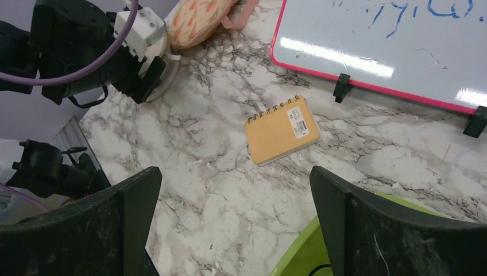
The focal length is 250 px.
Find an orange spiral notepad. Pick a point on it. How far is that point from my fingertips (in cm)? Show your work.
Where the fingertips would meet: at (233, 170), depth ≈ 14.9 cm
Orange spiral notepad: at (281, 129), depth ≈ 37.6 cm
Forward = object depth - fingertip depth = 37.6 - 14.9 = 22.7 cm
Right of the fingertips ≈ 6.1 cm
Down from the fingertips ≈ -3.4 cm
Distance = √(forward² + right² + down²) = √(22.7² + 6.1² + (-3.4)²) = 23.7 cm
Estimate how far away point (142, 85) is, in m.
0.434
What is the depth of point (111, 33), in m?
0.326
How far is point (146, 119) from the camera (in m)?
0.564
